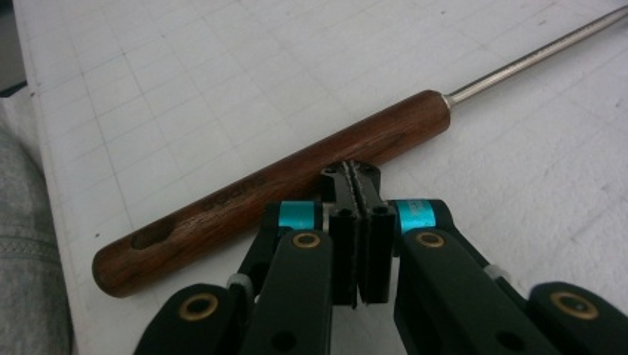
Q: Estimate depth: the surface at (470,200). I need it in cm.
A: 11.0 centimeters.
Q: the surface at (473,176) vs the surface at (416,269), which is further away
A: The surface at (473,176).
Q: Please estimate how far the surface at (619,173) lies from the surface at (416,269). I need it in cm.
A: 9.9 centimeters.
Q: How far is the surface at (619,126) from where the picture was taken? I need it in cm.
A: 11.8 centimeters.
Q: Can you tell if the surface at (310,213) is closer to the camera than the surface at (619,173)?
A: Yes.
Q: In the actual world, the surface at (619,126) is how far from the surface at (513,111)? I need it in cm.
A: 3.6 centimeters.
